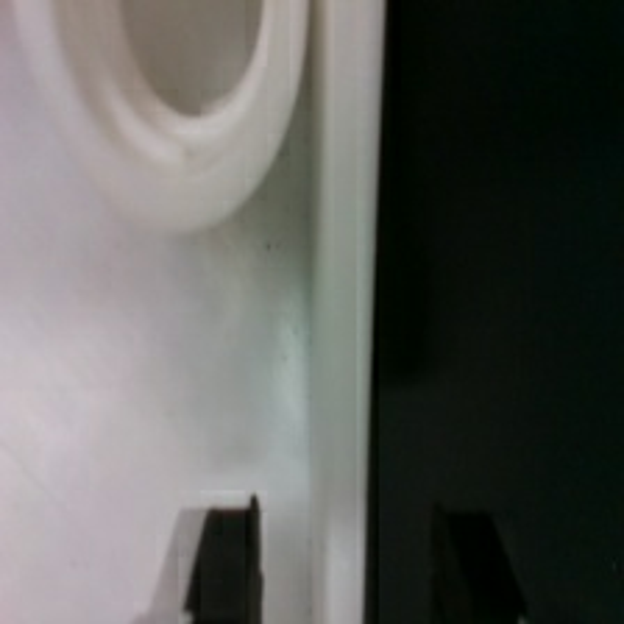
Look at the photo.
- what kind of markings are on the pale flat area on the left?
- a few tiny dark specks
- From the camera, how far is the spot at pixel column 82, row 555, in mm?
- I'd say 99 mm.
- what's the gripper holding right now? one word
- nothing
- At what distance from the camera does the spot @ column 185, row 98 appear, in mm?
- 78 mm or so.
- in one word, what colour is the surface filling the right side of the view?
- black
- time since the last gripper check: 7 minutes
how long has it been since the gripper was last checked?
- 7 minutes
